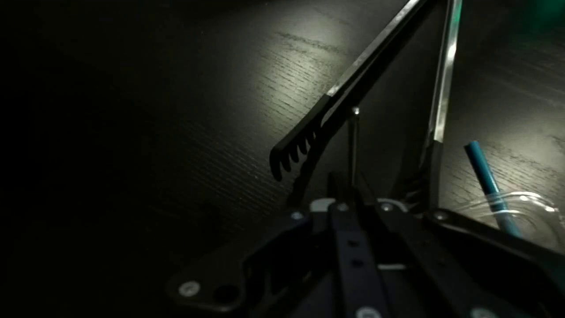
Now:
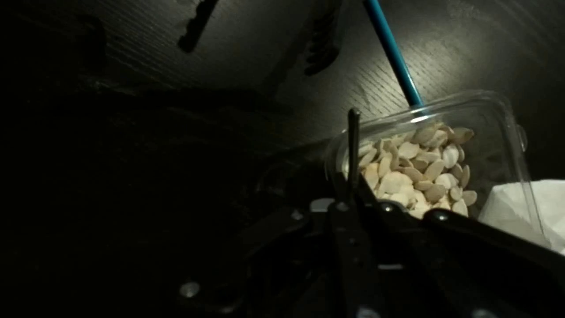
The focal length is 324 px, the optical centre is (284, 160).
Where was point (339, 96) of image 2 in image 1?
hidden
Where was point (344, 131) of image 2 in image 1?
hidden
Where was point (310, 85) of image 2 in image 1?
hidden
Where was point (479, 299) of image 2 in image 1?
on the gripper
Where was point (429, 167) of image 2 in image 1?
out of view
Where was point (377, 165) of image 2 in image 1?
out of view
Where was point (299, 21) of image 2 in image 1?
[391, 180]
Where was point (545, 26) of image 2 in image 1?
out of view
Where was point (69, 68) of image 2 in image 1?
[191, 247]
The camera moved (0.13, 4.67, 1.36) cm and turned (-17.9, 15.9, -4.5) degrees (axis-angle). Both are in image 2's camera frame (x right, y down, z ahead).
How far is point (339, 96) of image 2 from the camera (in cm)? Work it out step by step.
In image 1: hidden, so can't triangulate
Depth ≈ 26.7 cm
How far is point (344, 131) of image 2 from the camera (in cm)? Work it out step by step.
In image 1: hidden, so can't triangulate
Depth ≈ 26.5 cm
